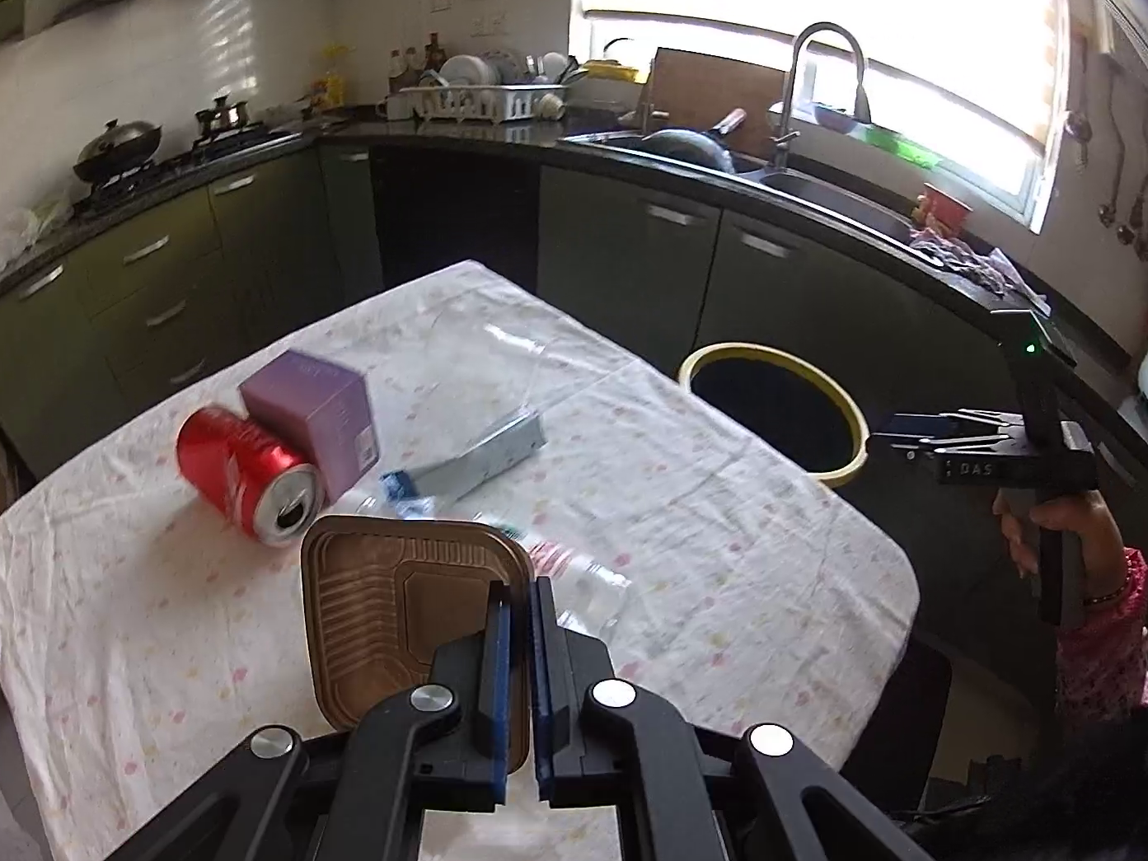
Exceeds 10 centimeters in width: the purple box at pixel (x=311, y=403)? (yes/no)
no
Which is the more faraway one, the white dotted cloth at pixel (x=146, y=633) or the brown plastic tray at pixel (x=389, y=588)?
the white dotted cloth
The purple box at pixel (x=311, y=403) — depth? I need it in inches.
11.5 inches
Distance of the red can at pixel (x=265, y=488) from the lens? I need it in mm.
273 millimeters
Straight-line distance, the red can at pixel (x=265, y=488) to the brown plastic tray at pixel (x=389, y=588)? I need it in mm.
181 millimeters
